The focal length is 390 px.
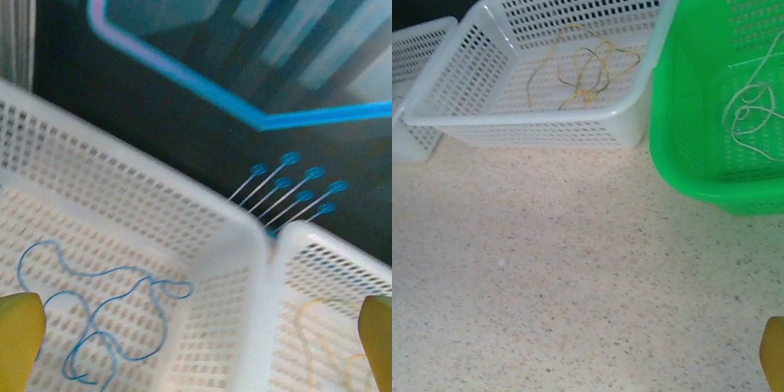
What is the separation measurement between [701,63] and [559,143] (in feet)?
0.61

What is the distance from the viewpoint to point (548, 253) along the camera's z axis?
0.43 meters

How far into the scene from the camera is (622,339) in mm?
348

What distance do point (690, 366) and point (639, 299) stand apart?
71mm

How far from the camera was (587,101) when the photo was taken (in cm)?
52.2

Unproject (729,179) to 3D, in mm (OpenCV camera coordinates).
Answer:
(137, -16, 384)

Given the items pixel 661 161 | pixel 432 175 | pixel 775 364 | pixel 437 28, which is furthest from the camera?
pixel 437 28

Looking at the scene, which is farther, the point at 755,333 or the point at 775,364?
the point at 755,333

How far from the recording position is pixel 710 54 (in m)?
0.44

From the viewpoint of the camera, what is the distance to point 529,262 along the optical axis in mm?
432

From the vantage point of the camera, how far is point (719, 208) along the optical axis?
1.224 ft

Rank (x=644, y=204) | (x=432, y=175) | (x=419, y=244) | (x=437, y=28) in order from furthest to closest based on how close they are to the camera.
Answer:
(x=437, y=28) → (x=432, y=175) → (x=419, y=244) → (x=644, y=204)

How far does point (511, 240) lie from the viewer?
1.504 ft

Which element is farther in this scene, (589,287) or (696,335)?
(589,287)

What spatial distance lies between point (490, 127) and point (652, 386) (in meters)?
0.33

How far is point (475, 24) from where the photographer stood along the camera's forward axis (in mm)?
593

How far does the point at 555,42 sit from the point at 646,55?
0.937 ft

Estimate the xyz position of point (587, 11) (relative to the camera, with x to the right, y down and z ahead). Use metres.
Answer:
(-0.001, -0.265, 0.552)

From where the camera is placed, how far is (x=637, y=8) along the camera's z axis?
1.704 ft

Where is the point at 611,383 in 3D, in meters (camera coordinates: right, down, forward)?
(0.020, 0.161, 0.331)

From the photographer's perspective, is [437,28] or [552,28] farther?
[437,28]

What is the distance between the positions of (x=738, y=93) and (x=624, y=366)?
0.30 m

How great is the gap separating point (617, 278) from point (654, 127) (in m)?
0.15
